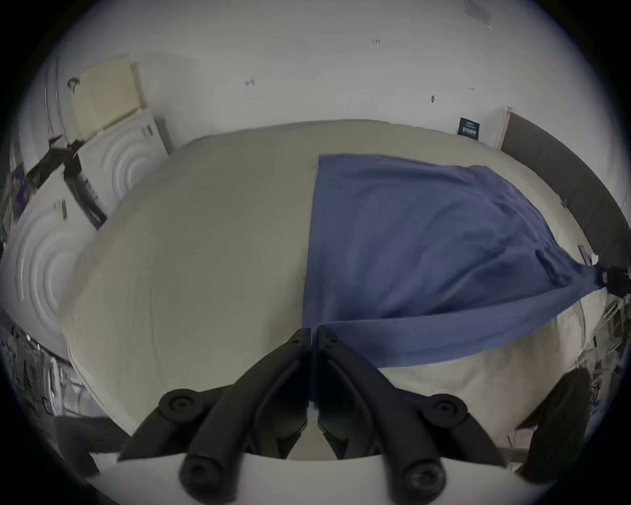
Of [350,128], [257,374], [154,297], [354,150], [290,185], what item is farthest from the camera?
[350,128]

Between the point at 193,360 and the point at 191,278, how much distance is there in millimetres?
113

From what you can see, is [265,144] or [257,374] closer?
[257,374]

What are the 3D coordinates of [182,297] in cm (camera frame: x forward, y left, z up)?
(20.4, 17.7, -5.8)

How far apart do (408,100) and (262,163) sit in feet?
2.927

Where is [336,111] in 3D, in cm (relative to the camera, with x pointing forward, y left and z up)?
(77.9, -10.6, 73.3)

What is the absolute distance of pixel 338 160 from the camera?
373 millimetres

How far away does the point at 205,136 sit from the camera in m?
0.850

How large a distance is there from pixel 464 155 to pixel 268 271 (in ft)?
2.553

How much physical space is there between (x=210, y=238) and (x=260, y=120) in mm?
895

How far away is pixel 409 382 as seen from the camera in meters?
0.136

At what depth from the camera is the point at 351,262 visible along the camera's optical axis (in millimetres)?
212

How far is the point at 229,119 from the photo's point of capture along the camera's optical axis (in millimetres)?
794

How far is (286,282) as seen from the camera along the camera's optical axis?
0.691 ft

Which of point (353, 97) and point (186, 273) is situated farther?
point (353, 97)

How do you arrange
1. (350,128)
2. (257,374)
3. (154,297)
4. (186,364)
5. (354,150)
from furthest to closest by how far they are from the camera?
(350,128)
(354,150)
(154,297)
(186,364)
(257,374)

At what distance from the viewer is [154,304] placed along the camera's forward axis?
196 mm

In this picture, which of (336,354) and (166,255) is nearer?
(336,354)

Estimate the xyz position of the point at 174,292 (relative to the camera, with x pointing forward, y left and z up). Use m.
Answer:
(0.208, 0.198, -0.054)

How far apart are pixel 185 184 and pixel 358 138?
0.549 meters

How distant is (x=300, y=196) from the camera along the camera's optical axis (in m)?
0.315

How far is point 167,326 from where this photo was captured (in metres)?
0.177

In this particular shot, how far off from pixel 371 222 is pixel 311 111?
0.882 metres
